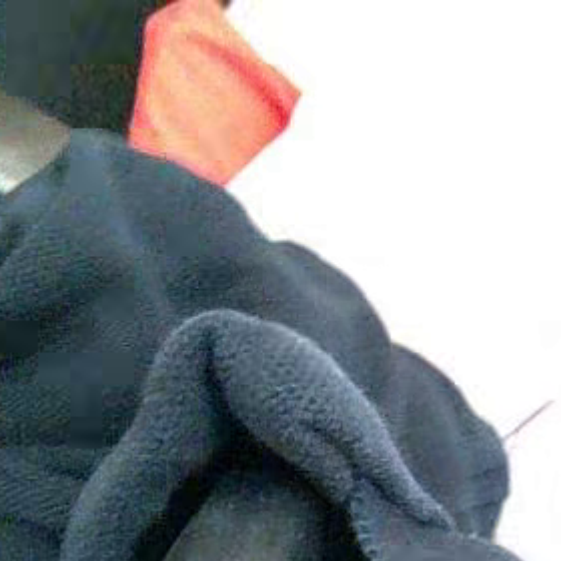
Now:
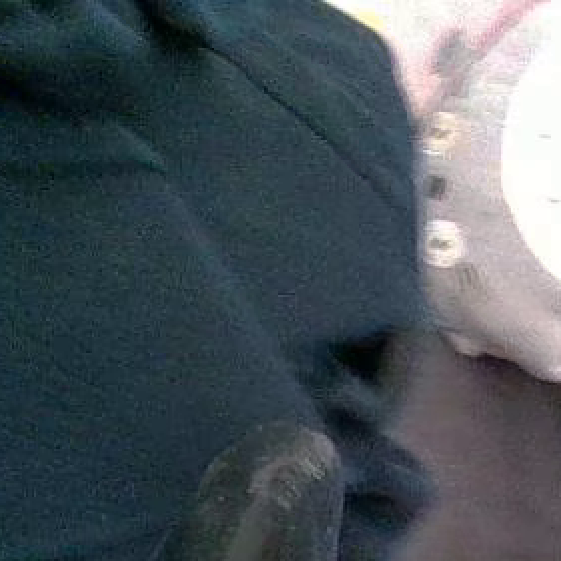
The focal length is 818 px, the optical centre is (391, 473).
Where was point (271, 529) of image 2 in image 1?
on the gripper
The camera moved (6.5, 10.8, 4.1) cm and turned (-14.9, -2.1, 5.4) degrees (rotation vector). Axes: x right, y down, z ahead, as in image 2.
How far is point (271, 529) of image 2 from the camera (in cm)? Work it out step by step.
Same point in image 1: it moves with the camera, so can't triangulate
Estimated depth ≈ 7.3 cm
